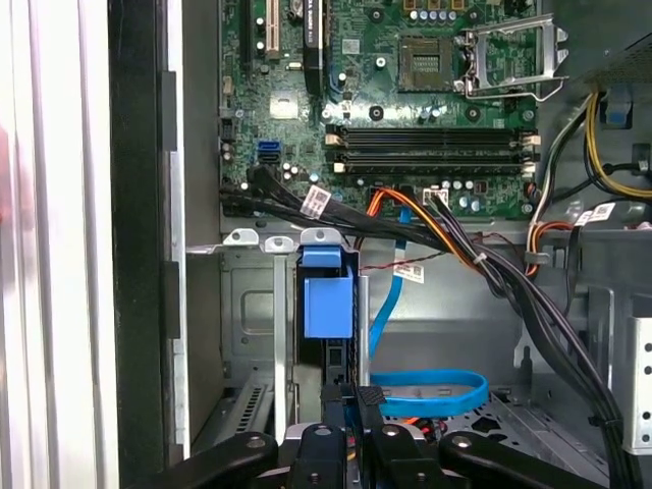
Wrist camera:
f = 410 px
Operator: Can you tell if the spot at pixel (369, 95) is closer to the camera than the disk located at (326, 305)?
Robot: Nope
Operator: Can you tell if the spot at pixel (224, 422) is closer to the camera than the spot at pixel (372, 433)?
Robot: Nope
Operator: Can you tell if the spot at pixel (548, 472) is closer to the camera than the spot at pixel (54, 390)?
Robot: Yep
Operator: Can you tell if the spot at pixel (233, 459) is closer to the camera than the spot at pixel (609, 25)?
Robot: Yep
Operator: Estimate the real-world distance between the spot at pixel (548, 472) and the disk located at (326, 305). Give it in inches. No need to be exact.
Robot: It comes to 4 inches.
